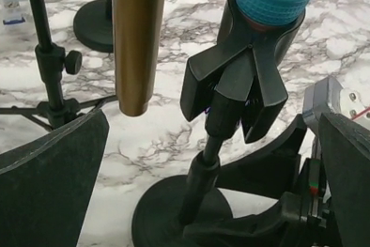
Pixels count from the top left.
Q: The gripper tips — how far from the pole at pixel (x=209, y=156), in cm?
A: 13.4 cm
